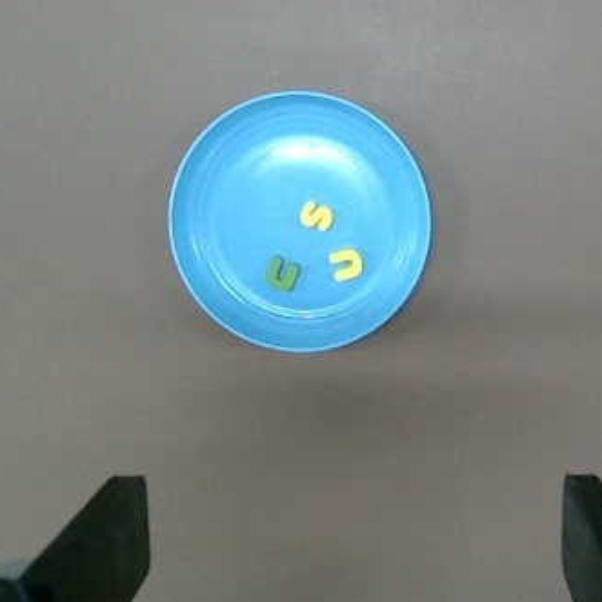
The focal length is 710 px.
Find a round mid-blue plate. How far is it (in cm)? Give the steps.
Location: (301, 224)
Edge pixels: (207, 129), (392, 314)
Span in the image = sqrt((392 - 207)**2 + (314 - 129)**2) = 262 px
True span ~ 19.8 cm
Distance from the camera = focal length * true span / span in the image = 710 * 19.8 / 262 = 53.7 cm
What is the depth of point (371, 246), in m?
0.553
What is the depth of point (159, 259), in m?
0.558
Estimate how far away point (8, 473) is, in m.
0.573
